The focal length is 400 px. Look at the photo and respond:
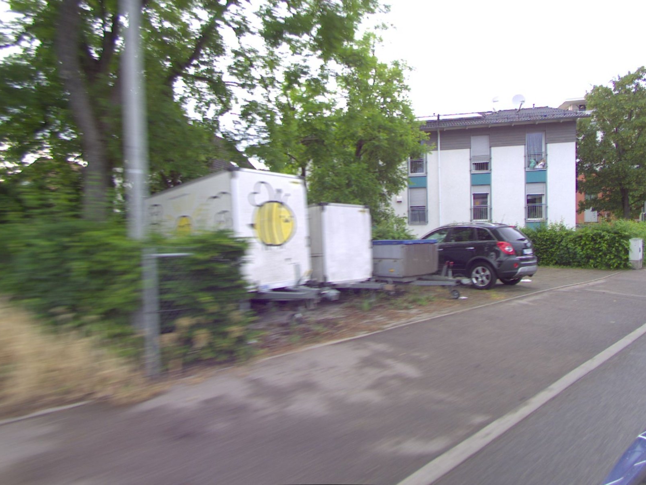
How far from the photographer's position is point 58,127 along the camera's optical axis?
35.2ft

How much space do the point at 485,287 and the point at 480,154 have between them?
1541 centimetres

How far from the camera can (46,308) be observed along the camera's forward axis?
167 inches

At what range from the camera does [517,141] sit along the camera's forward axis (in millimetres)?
22859

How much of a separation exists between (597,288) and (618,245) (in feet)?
25.1

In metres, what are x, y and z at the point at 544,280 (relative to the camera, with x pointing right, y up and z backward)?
(6.84, -1.12, -12.25)

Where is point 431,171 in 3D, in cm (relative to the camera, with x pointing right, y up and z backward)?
(654, 413, -2413)

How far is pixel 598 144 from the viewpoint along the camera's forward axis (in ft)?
87.4

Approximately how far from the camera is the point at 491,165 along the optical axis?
25.0m

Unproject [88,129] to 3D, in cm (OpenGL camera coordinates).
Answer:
(-468, 217, -805)

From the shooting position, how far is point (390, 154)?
1651 centimetres

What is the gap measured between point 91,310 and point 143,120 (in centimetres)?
521

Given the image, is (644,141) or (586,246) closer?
(586,246)

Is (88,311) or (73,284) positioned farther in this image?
(88,311)

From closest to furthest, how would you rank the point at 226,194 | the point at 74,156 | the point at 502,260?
the point at 226,194, the point at 74,156, the point at 502,260

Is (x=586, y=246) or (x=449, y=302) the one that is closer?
(x=449, y=302)

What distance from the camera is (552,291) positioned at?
9.72 m

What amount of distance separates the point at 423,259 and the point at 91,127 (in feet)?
24.7

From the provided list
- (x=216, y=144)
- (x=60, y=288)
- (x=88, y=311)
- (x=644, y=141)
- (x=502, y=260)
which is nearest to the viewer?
(x=60, y=288)

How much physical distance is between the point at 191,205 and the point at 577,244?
17.0 m

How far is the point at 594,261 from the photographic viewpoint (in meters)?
16.9

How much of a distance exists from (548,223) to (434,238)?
39.1ft

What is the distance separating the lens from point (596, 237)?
16987 mm
